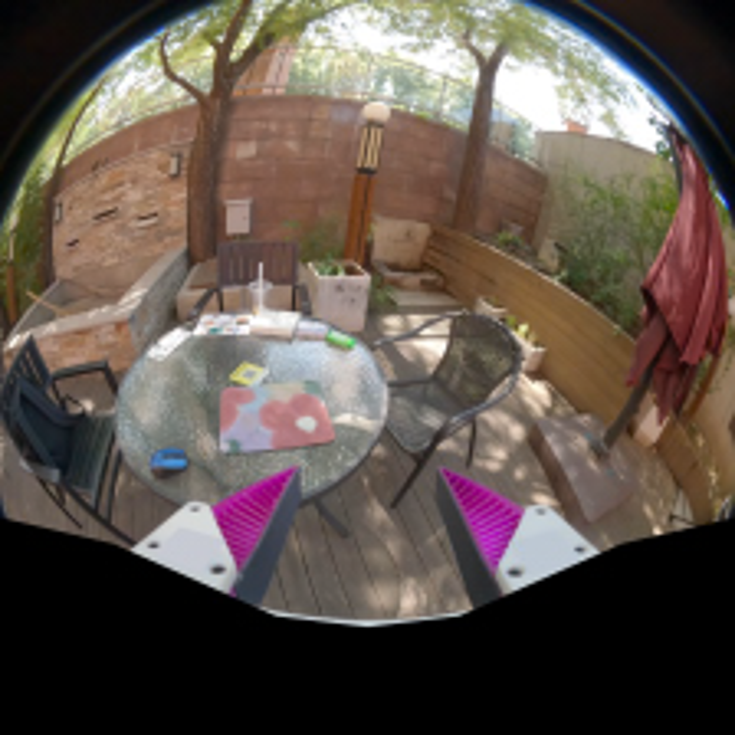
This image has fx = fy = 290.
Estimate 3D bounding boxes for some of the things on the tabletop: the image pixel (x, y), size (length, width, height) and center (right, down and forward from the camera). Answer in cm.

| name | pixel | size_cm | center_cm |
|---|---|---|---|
| blue computer mouse | [168, 461] | [8.2, 5.1, 2.6] | [-40.7, 19.3, 45.9] |

